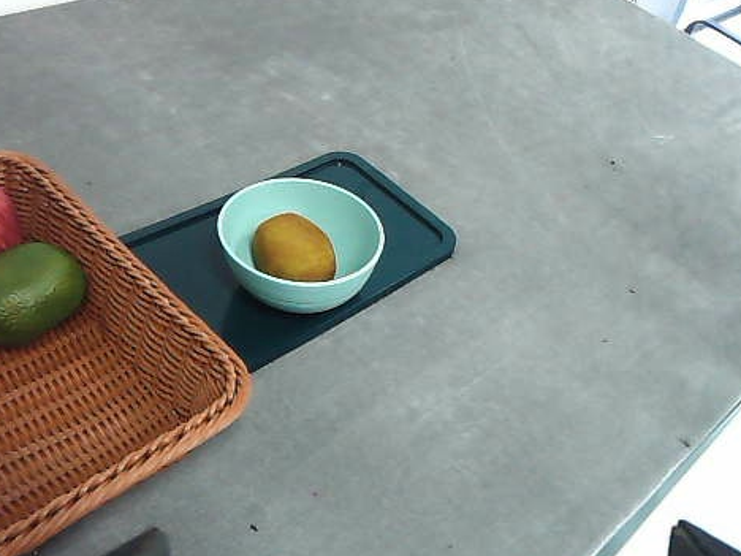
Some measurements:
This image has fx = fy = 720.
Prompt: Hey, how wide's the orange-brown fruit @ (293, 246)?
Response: 6.0 centimeters

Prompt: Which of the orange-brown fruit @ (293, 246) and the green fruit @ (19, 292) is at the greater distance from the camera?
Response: the orange-brown fruit

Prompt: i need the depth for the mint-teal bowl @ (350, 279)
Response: 52.0 centimeters

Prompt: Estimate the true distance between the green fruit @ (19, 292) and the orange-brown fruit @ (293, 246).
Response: 17.9 centimeters

